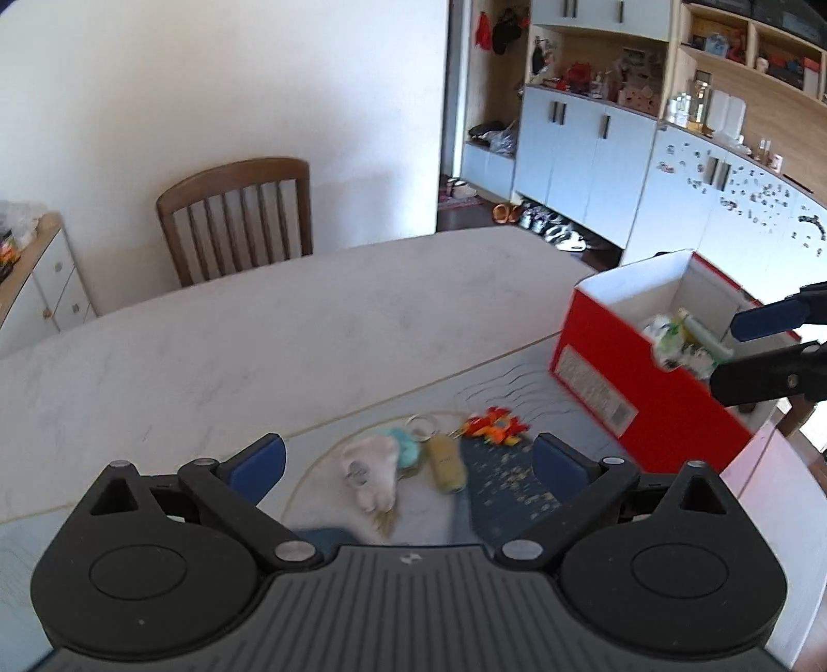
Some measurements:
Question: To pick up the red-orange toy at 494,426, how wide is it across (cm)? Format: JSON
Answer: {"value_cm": 5.0}

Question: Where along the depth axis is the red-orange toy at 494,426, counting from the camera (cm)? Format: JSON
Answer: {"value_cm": 32.3}

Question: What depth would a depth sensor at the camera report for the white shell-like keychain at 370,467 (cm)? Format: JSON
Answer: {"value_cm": 26.7}

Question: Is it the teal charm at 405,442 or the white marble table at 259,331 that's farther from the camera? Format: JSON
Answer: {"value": "white marble table"}

